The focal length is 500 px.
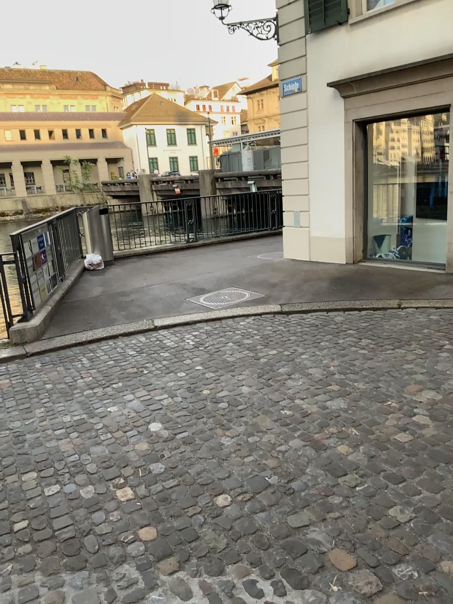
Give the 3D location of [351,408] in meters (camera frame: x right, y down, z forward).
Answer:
(0.82, 0.71, 3.33)

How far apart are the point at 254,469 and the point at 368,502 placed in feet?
2.08

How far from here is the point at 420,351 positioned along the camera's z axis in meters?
4.22

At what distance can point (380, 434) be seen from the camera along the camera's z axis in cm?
295

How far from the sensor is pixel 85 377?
177 inches

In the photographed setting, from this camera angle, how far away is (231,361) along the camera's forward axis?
4.48 metres

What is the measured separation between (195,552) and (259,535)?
0.29 metres

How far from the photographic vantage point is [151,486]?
8.81 feet

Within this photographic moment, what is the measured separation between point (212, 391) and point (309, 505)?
5.21 feet

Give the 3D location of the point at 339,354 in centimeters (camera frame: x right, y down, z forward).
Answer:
(98, 47, 438)

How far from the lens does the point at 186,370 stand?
440 cm

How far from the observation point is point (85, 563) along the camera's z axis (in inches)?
85.2

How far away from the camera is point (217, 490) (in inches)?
101

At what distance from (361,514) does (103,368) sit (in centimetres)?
302

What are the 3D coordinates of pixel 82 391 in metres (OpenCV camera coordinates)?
(-1.20, 0.76, 4.18)

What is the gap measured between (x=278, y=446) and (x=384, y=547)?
0.96m

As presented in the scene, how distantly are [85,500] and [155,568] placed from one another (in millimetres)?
689

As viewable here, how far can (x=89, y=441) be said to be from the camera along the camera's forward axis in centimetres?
328
